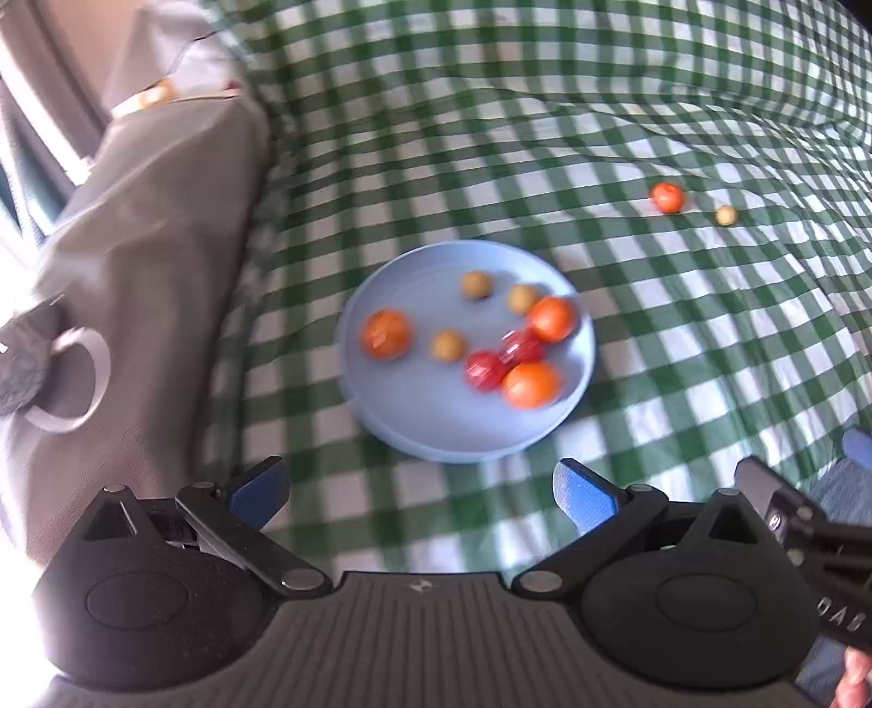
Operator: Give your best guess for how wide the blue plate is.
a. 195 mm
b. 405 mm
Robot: a
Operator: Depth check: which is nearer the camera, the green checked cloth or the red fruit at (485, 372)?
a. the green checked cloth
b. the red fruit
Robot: b
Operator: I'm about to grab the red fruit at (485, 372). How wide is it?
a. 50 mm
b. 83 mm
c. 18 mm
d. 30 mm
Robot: d
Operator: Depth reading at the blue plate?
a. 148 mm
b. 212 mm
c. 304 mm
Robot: c
